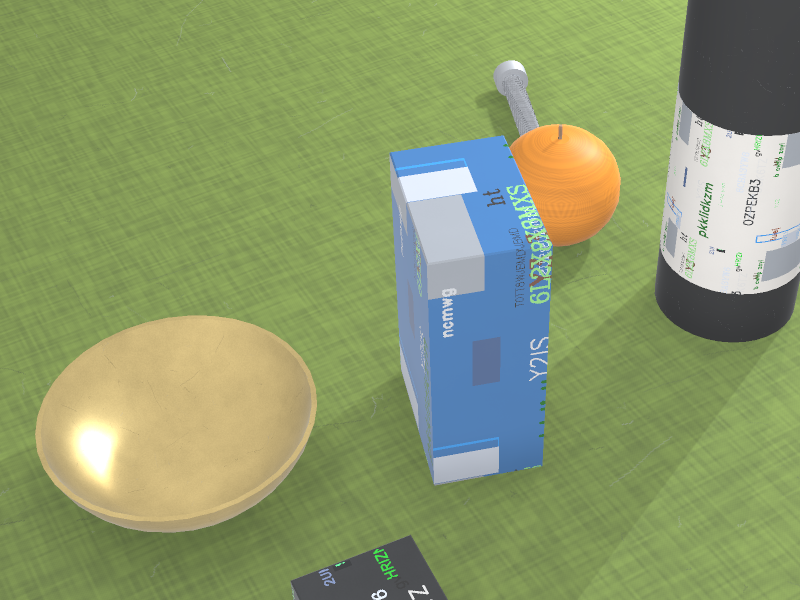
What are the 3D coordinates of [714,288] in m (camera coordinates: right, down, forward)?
(0.188, -0.007, 0.816)

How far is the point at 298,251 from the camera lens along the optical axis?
0.92 m

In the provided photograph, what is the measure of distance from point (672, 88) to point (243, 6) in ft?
1.23

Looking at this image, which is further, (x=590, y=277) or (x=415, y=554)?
(x=590, y=277)

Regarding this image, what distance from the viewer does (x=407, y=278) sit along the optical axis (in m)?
0.73

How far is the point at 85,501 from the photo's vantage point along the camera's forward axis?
70.6cm

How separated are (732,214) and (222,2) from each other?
22.19 inches

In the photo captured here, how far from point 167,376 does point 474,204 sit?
23.5cm

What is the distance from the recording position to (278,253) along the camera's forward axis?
921 mm

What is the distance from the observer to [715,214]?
2.564 feet

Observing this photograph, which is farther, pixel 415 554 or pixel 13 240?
pixel 13 240

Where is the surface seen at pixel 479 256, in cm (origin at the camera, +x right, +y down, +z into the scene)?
(3.8, -2.1, 65.8)

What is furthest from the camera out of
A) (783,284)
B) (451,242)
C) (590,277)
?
(590,277)

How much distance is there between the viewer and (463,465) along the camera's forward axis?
2.486 feet

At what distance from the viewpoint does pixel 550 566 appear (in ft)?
2.37

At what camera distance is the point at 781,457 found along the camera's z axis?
30.35 inches

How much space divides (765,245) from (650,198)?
169 mm
